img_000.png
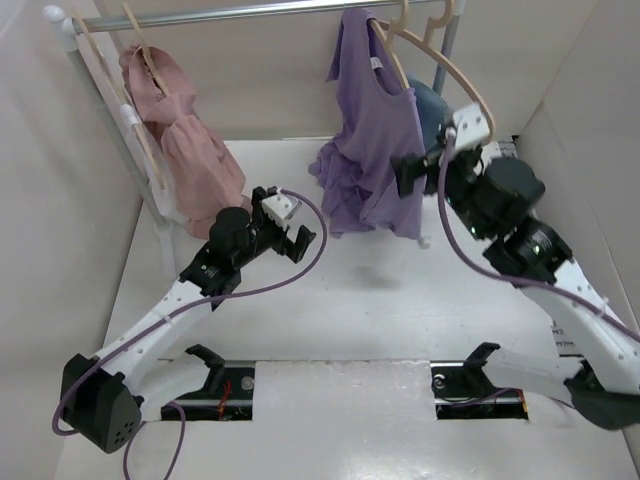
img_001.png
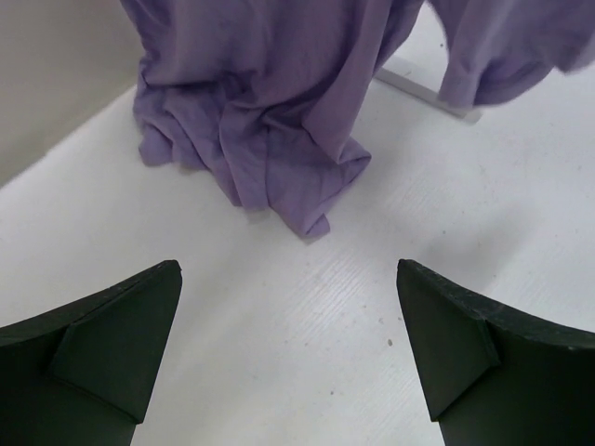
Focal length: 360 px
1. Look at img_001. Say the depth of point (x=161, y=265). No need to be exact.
14 centimetres
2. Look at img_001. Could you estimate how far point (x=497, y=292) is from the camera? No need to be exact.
35 centimetres
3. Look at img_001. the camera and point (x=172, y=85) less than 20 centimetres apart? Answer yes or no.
no
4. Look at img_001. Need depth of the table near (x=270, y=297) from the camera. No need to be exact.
37 centimetres
